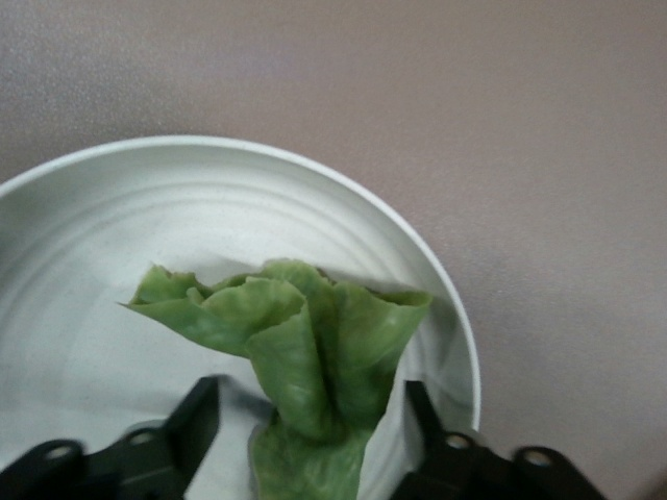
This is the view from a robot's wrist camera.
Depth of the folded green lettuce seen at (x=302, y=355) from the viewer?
Roughly 132 mm.

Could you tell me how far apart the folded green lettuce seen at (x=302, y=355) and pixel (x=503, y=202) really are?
Roughly 105 mm.

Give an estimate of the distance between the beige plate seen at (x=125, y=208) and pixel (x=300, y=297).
Roughly 67 mm.

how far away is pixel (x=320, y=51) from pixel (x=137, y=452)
Roughly 141 mm.

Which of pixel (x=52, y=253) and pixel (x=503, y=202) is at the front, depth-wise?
Pixel (x=52, y=253).

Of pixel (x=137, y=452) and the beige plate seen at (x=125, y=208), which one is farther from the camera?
The beige plate seen at (x=125, y=208).

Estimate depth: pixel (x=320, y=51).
Roughly 147 mm.

